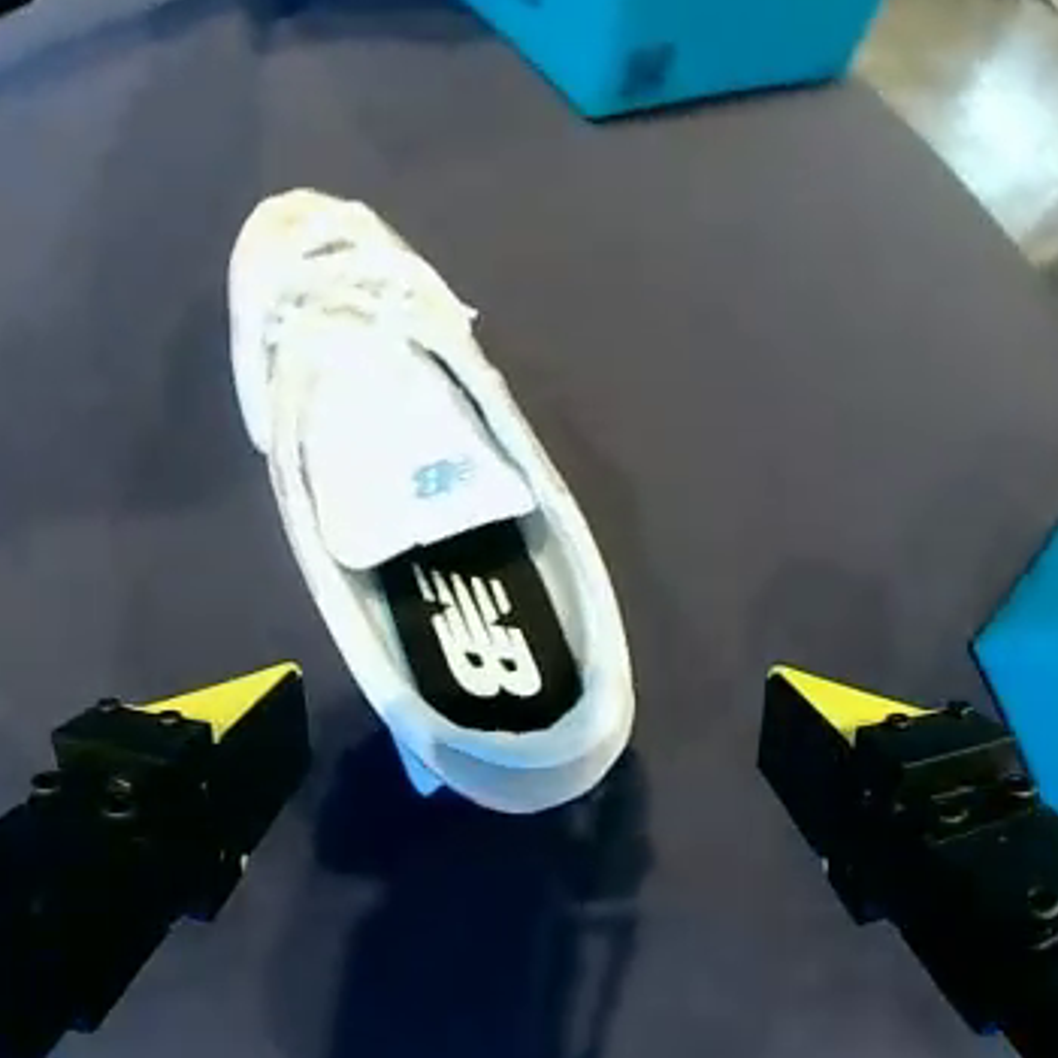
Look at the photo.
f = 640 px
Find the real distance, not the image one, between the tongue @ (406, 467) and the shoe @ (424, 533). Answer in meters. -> Somewhere around 0.022 m.
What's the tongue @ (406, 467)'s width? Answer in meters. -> I'd estimate 0.056 m.
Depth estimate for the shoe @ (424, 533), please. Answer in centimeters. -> Around 17.9 cm.
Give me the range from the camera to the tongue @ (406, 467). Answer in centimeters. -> That's 18.8 cm.
